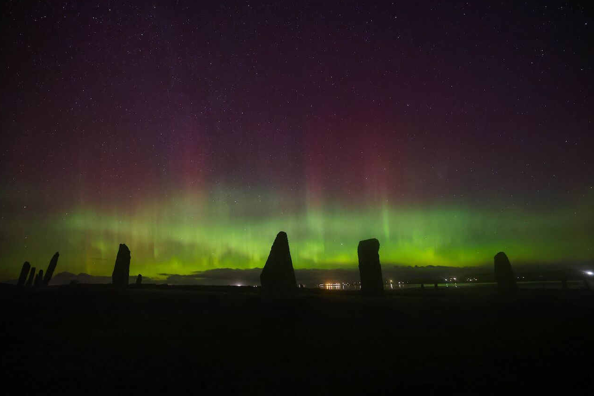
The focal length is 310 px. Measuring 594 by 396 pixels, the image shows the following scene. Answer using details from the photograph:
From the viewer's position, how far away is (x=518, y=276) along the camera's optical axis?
4422cm

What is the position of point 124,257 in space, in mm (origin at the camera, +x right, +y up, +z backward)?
(-15251, -5274, -27702)

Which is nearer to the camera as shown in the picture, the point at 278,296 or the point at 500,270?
the point at 278,296

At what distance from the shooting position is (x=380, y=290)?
18639mm

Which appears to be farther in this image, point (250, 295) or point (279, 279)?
point (279, 279)

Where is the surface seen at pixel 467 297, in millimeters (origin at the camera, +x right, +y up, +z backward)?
(9322, -5473, -16832)

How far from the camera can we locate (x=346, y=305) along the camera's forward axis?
40.2 feet

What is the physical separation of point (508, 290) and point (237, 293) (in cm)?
1956

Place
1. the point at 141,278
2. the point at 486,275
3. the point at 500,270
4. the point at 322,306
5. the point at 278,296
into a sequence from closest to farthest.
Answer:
1. the point at 322,306
2. the point at 278,296
3. the point at 500,270
4. the point at 141,278
5. the point at 486,275

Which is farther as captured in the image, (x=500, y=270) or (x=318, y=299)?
(x=500, y=270)

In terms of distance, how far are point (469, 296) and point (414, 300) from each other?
21.8 feet

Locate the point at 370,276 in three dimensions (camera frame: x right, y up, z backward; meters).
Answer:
(4.51, -4.86, -19.05)

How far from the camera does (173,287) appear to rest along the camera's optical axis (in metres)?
24.0

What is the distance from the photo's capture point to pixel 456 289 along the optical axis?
26.9 m

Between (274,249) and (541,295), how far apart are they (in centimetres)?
1611

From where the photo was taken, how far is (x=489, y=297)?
17.1 metres

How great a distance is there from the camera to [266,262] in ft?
67.0

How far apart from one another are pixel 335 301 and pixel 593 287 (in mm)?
33627

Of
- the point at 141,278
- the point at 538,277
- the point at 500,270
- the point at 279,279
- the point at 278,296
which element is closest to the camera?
the point at 278,296

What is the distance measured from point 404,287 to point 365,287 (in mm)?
39788

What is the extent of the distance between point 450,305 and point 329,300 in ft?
16.2

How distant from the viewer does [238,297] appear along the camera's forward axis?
14.0 m

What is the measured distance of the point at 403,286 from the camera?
5864 cm
